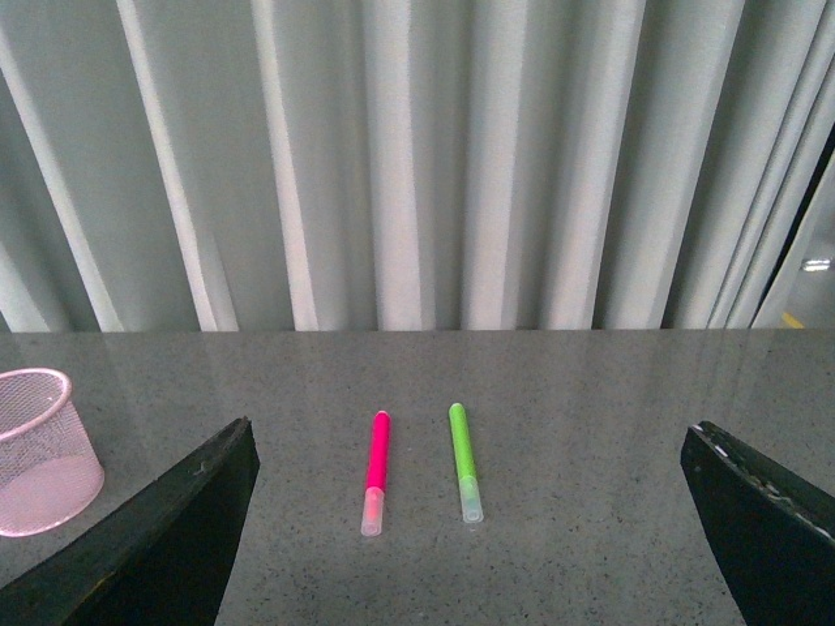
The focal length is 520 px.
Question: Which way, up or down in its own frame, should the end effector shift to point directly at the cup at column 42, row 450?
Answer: In gripper coordinates, the vertical direction toward the cup at column 42, row 450 is down.

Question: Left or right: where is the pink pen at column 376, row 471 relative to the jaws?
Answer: Easy: left.

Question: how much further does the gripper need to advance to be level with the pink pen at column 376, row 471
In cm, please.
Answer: Looks like 24.0 centimeters.

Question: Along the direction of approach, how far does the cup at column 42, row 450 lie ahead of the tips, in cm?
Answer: It's 19.4 centimeters.

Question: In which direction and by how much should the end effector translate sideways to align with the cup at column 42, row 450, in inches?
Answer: For the cup at column 42, row 450: 10.9 inches to the left.

